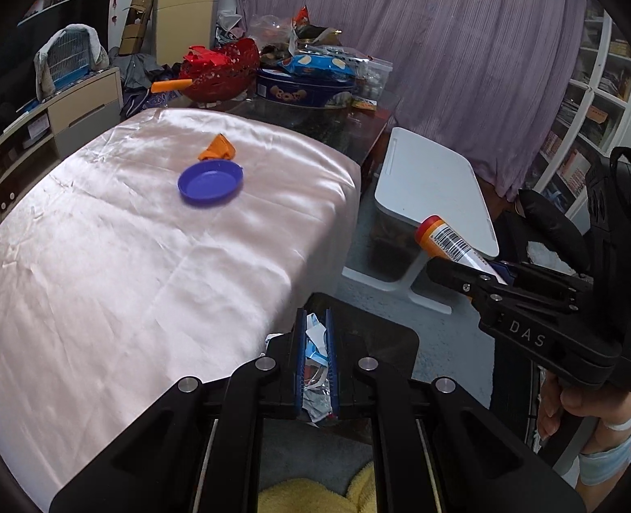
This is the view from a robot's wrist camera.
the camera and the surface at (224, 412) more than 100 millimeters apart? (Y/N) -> N
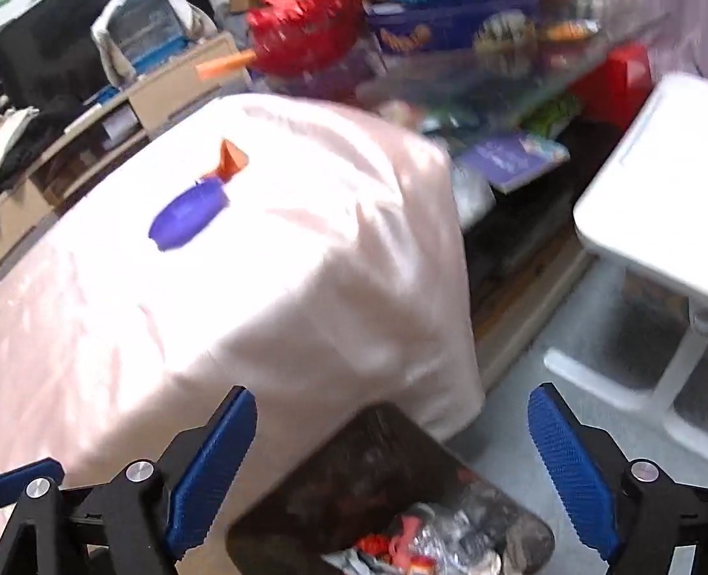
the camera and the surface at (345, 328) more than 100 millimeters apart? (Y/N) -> Y
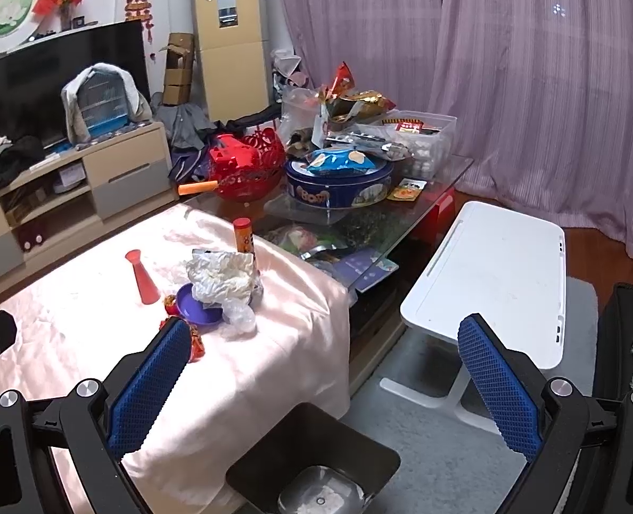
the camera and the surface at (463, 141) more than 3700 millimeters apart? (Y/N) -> N
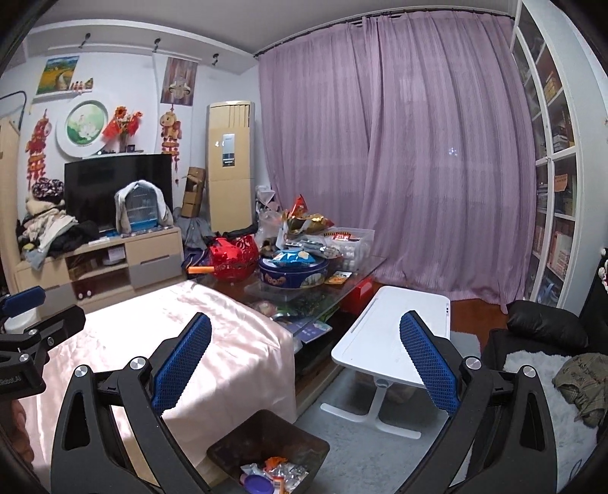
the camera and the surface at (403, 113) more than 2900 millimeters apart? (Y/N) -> N
